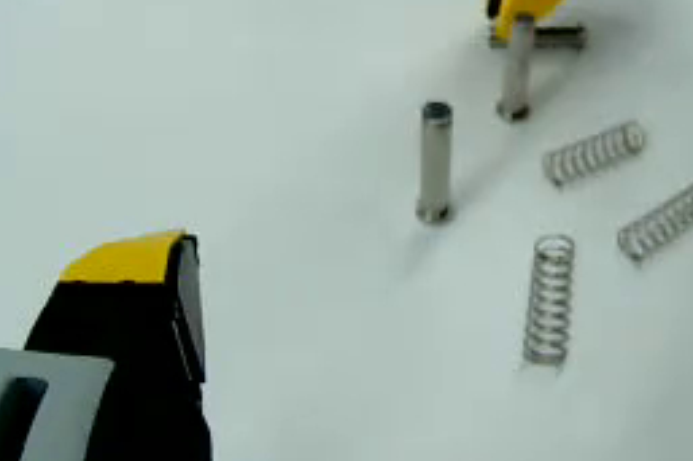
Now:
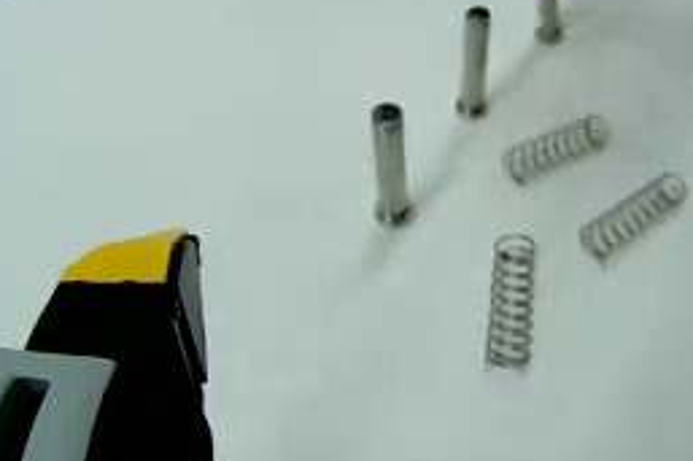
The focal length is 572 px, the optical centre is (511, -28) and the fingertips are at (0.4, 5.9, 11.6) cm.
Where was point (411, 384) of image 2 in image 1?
[445, 380]
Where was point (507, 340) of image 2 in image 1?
[544, 338]
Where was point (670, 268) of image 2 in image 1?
out of view
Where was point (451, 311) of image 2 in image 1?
[487, 310]
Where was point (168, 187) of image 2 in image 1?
[196, 183]
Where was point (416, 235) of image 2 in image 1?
[455, 235]
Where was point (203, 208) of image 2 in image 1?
[224, 207]
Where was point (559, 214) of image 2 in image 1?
[597, 217]
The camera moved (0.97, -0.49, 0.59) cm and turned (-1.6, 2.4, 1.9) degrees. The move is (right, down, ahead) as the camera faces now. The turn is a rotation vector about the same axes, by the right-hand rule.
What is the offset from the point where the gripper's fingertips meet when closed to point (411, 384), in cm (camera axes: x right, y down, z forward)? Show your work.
In image 1: (445, 380)
Lens distortion: too large to triangulate
Estimated depth ≈ 15.9 cm
Right of the camera ≈ -3.5 cm
Down from the camera ≈ 14.3 cm
From the fingertips = (right, down, depth) − fingertips = (-3.5, 14.3, 15.9) − (0.4, 5.9, 11.6) = (-3.9, 8.4, 4.3) cm
Would the fingertips close on that exact spot? no
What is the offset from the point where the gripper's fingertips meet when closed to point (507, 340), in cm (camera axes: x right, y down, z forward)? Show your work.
In image 1: (544, 338)
Lens distortion: noticeable, but triangulation still works here
Without the rotation = (544, 338) rotated by (1.6, -2.4, -1.9) degrees = (531, 314)
Disparity in y = 314 − 340 = -26 px
Pixels from centre = 314 − (-28) = 342 px
Depth = (focal length × move down − pixels from centre × move ahead) / disparity = (572 × (-0.49) − 342 × 0.59) / (-26) = (-280.28 − 201.78) / (-26) = -482.06 / (-26) = 18.5 cm
Right of the camera ≈ -0.1 cm
Down from the camera ≈ 14.0 cm
From the fingertips = (right, down, depth) − fingertips = (-0.1, 14.0, 18.5) − (0.4, 5.9, 11.6) = (-0.5, 8.1, 6.9) cm
Would the fingertips close on that exact spot? no
